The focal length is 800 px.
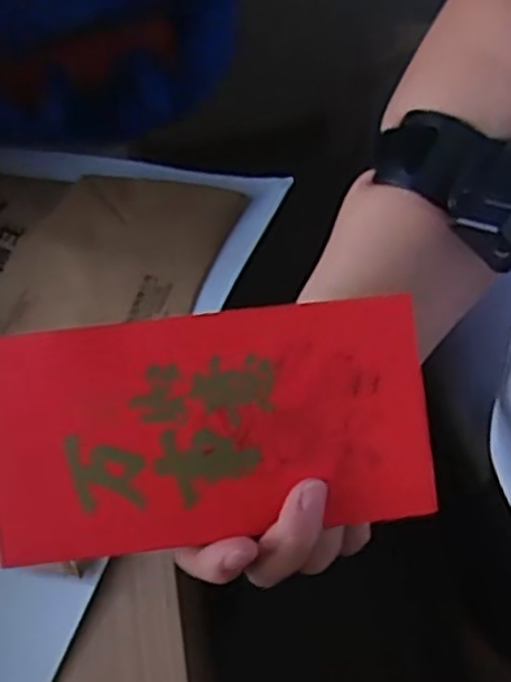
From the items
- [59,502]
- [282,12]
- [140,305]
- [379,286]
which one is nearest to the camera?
[59,502]

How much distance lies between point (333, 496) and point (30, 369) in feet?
0.42

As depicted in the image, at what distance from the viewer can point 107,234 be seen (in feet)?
2.14

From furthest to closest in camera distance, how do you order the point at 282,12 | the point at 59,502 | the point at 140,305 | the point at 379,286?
1. the point at 282,12
2. the point at 140,305
3. the point at 379,286
4. the point at 59,502

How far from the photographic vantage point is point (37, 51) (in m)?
0.76

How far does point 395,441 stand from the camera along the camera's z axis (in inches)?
12.59

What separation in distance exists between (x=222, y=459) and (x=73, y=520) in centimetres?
6.2

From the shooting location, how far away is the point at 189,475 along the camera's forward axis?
1.017 feet

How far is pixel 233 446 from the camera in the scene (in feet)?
1.03

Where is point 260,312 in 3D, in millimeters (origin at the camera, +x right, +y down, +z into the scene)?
(2, -11, 316)

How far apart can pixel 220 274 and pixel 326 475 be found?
325 mm

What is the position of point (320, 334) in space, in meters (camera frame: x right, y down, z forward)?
(0.026, -0.002, 0.318)

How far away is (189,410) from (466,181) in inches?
5.99

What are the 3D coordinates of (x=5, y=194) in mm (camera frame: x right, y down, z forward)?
(-219, -127, 711)

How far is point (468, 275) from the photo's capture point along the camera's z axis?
35.5cm

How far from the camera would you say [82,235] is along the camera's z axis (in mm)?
649

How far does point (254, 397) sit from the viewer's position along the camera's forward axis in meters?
0.31

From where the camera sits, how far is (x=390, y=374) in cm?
32.1

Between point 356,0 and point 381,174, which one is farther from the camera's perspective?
point 356,0

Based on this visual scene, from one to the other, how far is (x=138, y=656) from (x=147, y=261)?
1.005ft

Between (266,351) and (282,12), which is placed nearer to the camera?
(266,351)

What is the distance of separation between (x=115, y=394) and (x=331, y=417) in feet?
0.28
